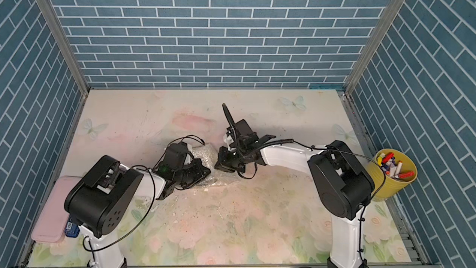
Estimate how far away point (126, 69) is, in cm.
118.7
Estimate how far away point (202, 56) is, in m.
1.135
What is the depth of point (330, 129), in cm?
110.8
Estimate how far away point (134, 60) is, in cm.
115.5
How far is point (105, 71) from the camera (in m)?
1.210
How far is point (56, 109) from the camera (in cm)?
104.6
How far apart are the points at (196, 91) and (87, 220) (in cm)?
82.5
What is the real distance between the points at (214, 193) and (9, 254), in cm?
62.5
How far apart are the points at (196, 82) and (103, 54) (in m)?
0.411
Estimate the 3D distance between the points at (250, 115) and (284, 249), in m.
0.513
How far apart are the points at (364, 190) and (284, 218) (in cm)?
38.6
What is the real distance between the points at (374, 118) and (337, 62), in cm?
27.0
